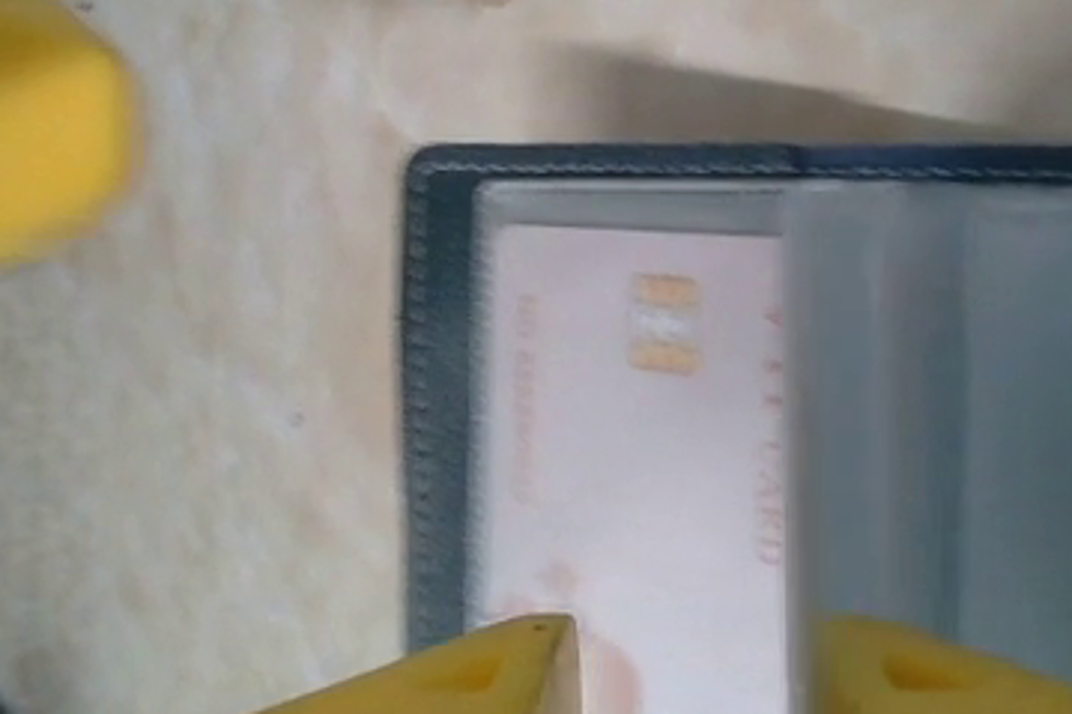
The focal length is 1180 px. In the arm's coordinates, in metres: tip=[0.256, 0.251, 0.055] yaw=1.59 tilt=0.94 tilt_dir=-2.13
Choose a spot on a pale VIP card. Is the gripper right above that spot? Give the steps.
Pale VIP card: at (631, 497)
Where the gripper would land: (1000, 571)
Gap right in the picture ≈ -0.043 m
Gap up in the picture ≈ 0.003 m
Picture right, in the arm's axes = (cos(yaw), sin(yaw)) = (cos(1.59), sin(1.59)) = (-0.019, 1.000)
Picture up, in the arm's axes = (-sin(yaw), cos(yaw)) = (-1.000, -0.019)
Move = gap right × picture right + gap up × picture up = -0.043 × (-0.019, 1.000) + 0.003 × (-1.000, -0.019) = (-0.002, -0.043) m
New position = tip + move = (0.256, 0.251) + (-0.002, -0.043) = (0.254, 0.208) m
Length of the move = √((-0.002)² + (-0.043)²) = 0.043 m
Lined up (within 0.02 m)? 0.043 ≥ 0.02, so no
